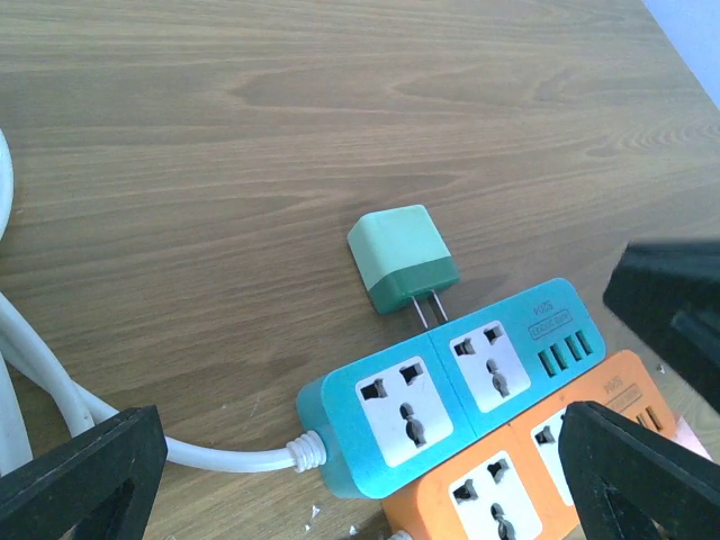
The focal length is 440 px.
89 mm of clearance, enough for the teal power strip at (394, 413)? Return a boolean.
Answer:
true
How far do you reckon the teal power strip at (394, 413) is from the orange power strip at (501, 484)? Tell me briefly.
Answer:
approx 54 mm
